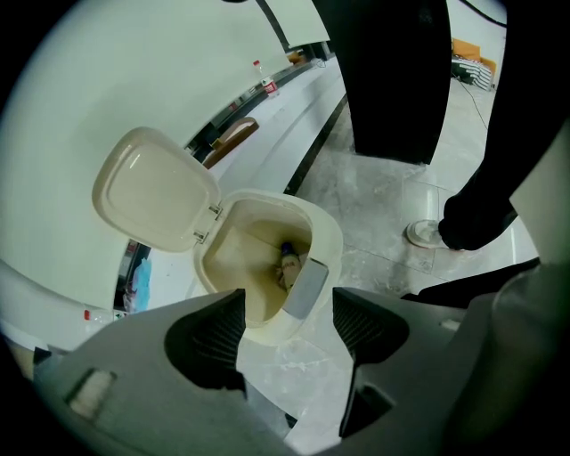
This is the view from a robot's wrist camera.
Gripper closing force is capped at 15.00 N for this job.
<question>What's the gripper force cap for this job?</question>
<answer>15.00 N</answer>
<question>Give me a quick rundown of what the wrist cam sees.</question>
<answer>The gripper's two dark ribbed fingers point at a cream bin with its lid flipped open and a bottle-like item inside. Behind it is a white surface with a red-labelled bottle and other clutter along it. To the right, someone in dark trousers stands on a shiny tiled floor.</answer>
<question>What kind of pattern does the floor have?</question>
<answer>Grey marbled tiles</answer>
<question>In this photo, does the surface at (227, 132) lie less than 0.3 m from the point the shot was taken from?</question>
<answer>no</answer>
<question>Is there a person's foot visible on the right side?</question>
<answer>Yes, a foot in a light-coloured shoe is visible on the right.</answer>
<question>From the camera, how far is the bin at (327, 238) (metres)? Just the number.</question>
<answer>0.162</answer>
